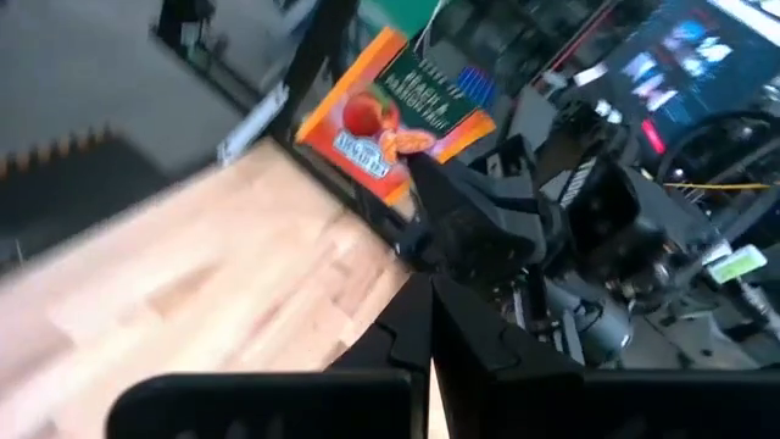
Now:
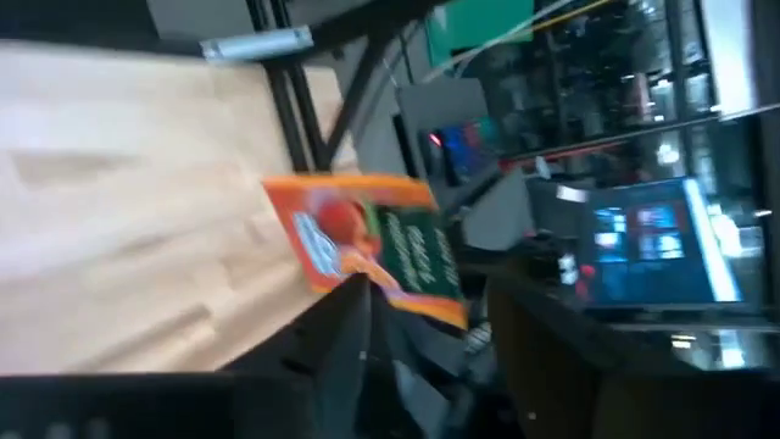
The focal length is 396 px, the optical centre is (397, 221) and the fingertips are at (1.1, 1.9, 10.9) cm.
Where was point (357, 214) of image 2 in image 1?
[367, 99]
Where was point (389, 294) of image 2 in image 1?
[432, 152]
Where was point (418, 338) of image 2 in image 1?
[482, 185]
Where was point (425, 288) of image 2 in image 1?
[449, 119]
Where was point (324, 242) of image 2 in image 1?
[363, 145]
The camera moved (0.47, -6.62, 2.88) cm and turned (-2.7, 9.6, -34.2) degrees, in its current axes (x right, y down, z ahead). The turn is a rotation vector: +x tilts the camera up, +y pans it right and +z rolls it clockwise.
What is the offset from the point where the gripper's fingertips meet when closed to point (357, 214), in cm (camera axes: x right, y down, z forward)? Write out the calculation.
In image 1: (367, 99)
Lens distortion: small
Without the rotation = (367, 99) rotated by (2.7, -9.6, 34.2) degrees = (384, 63)
Parallax in y = 63 − 214 = -151 px
Pixels from centre = 63 − 221 = -158 px
Depth = (focal length × move down − pixels from centre × move ahead) / parallax = (396 × (-6.62) − (-158) × 2.88) / (-151) = (-2621.52 − (-455.04)) / (-151) = -2166.48 / (-151) = 14.3 cm
Right of the camera = (x − centre x) × depth / focal length = (357 − 397) × 14.3 / 396 = -1.4 cm
Down from the camera = (y − centre y) × depth / focal length = (214 − 221) × 14.3 / 396 = -0.3 cm
From the fingertips = (right, down, depth) − fingertips = (-1.4, -0.3, 14.3) − (1.1, 1.9, 10.9) = (-2.5, -2.2, 3.4) cm
Between the fingers? no
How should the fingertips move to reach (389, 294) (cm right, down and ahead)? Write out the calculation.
In image 1: (432, 152)
Lens distortion: small
Without the rotation = (432, 152) rotated by (2.7, -9.6, 34.2) degrees = (408, 147)
Parallax in y = 147 − 294 = -147 px
Pixels from centre = 147 − 221 = -74 px
Depth = (focal length × move down − pixels from centre × move ahead) / parallax = (396 × (-6.62) − (-74) × 2.88) / (-147) = (-2621.52 − (-213.12)) / (-147) = -2408.4 / (-147) = 16.4 cm
Right of the camera = (x − centre x) × depth / focal length = (389 − 397) × 16.4 / 396 = -0.3 cm
Down from the camera = (y − centre y) × depth / focal length = (294 − 221) × 16.4 / 396 = 3.0 cm
From the fingertips = (right, down, depth) − fingertips = (-0.3, 3.0, 16.4) − (1.1, 1.9, 10.9) = (-1.4, 1.1, 5.5) cm
Between the fingers? no
